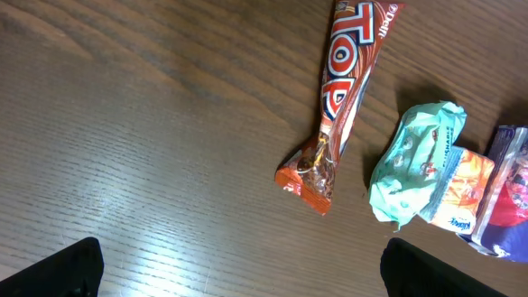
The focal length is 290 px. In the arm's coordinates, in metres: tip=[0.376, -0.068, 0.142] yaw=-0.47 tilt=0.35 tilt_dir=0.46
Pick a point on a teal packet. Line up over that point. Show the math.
Teal packet: at (408, 171)
Going straight down, the gripper lands at: (200, 159)
Offset right in the picture: about 0.169 m
Offset up in the picture: about -0.007 m
Picture right, in the arm's axes = (cos(yaw), sin(yaw)) = (cos(-0.47), sin(-0.47)) = (0.892, -0.453)
Picture up, in the arm's axes = (-sin(yaw), cos(yaw)) = (0.453, 0.892)
Move = offset right * picture right + offset up * picture up = 0.169 * (0.892, -0.453) + (-0.007) * (0.453, 0.892) = (0.148, -0.083) m
Goal = tip + move = (0.376, -0.068) + (0.148, -0.083) = (0.524, -0.151) m
Length of the move = sqrt(0.148^2 + (-0.083)^2) = 0.170 m
Lined up already (within 0.02 m)? 0.170 >= 0.02, so no
